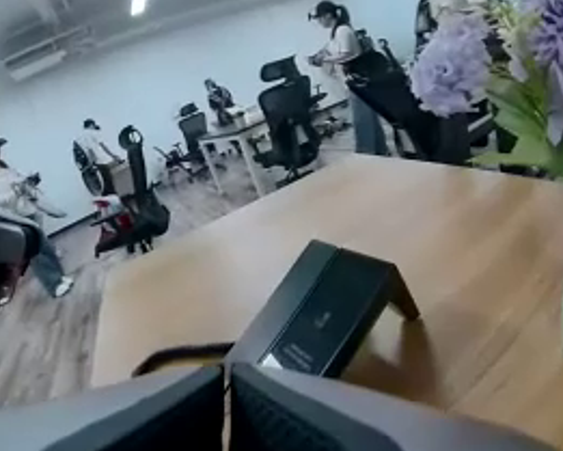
Give me the depth of point x=14, y=374. Use m. Answer in JSON.
Answer: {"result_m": 1.66}
Roughly how far is point x=44, y=57 from point x=14, y=374 in the actual scene (m)? Answer in JSON.
Answer: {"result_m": 4.33}
what is distance between point x=298, y=216 and point x=156, y=115
Use m. Answer in JSON.
Answer: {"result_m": 4.65}
